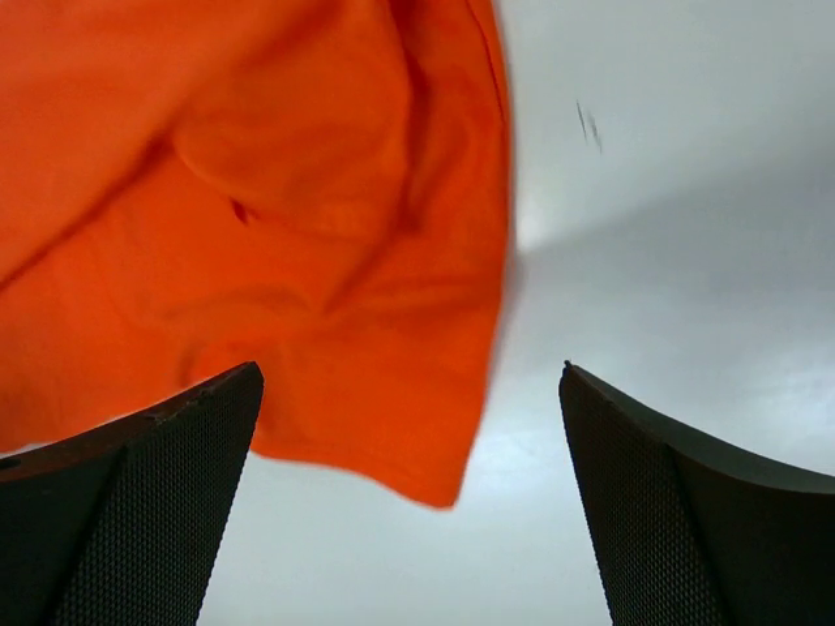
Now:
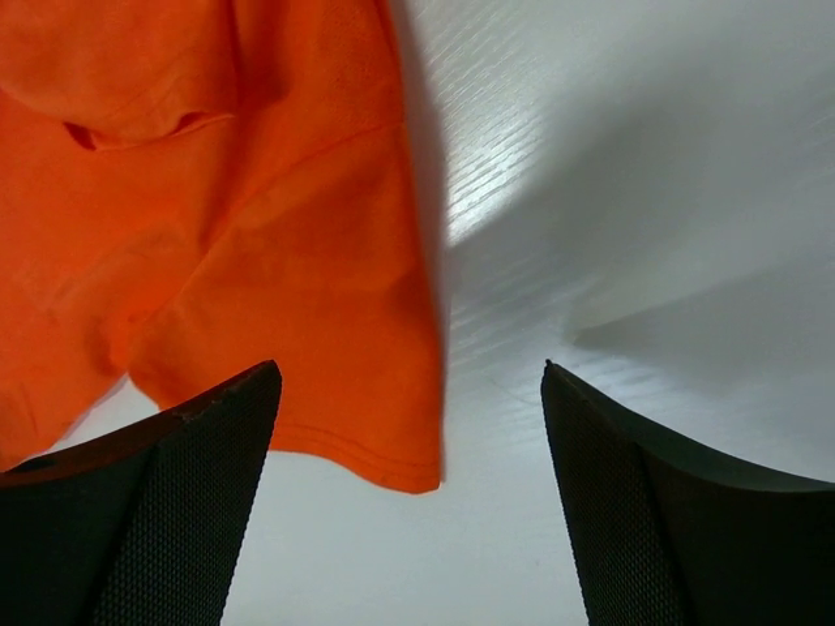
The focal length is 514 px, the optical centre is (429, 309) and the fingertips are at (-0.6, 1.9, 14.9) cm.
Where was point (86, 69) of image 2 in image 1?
[276, 178]
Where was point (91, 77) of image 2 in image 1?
[280, 185]
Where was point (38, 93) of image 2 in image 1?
[220, 177]
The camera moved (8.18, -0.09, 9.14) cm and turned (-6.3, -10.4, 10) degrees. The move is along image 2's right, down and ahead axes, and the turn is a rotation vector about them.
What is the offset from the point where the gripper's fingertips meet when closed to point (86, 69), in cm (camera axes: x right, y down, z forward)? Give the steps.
Match in image 1: (276, 178)
Lens distortion: small
Without the rotation = (276, 178) rotated by (6.3, 10.4, -10) degrees = (345, 143)
Shift in x = 345 - 86 = 259 px
Pixels from centre = 345 - 429 = -84 px
Depth = (focal length * move right - pixels from centre * move ahead) / shift = (514 * 8.18 - (-84) * 9.14) / 259 = (4204.52 - (-767.76)) / 259 = 4972.28 / 259 = 19.2 cm
Right of the camera ~ -13.0 cm
Down from the camera ~ -9.1 cm
Offset = (right, down, depth) - fingertips = (-13.0, -9.1, 19.2) - (-0.6, 1.9, 14.9) = (-12.4, -11.0, 4.3) cm
Between the fingers? no
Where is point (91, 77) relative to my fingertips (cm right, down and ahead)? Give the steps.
Match in image 1: (280, 185)
Lens distortion: small
Without the rotation = (280, 185) rotated by (6.3, 10.4, -10) degrees = (350, 150)
Shift in x = 350 - 91 = 259 px
Pixels from centre = 350 - 429 = -79 px
Depth = (focal length * move right - pixels from centre * move ahead) / shift = (514 * 8.18 - (-79) * 9.14) / 259 = (4204.52 - (-722.06)) / 259 = 4926.58 / 259 = 19.0 cm
Right of the camera ~ -12.7 cm
Down from the camera ~ -8.7 cm
Offset = (right, down, depth) - fingertips = (-12.7, -8.7, 19.0) - (-0.6, 1.9, 14.9) = (-12.1, -10.6, 4.1) cm
Between the fingers? no
